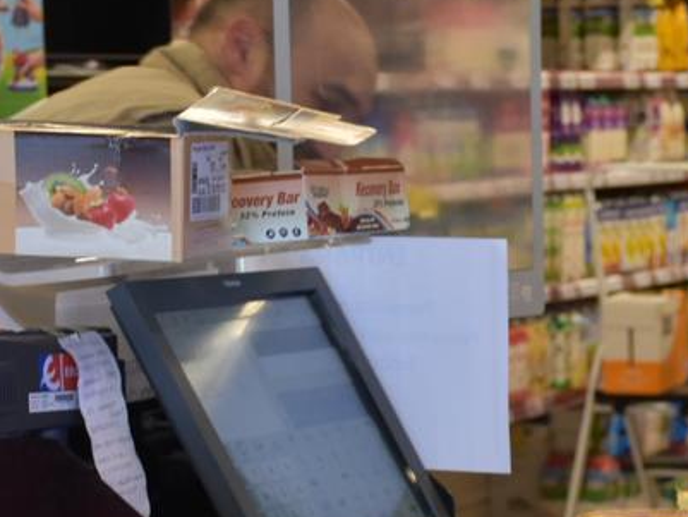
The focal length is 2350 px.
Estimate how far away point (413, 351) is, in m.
2.92
